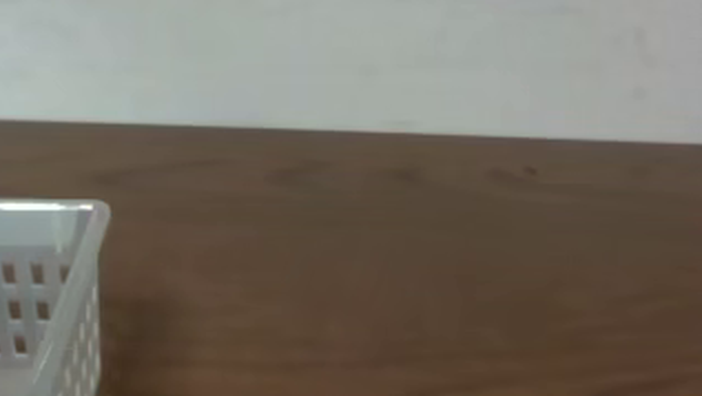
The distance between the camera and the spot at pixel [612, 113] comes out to 640 mm.
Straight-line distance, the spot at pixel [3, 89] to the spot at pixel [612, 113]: 515 mm.
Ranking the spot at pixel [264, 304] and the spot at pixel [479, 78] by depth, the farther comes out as the spot at pixel [479, 78].
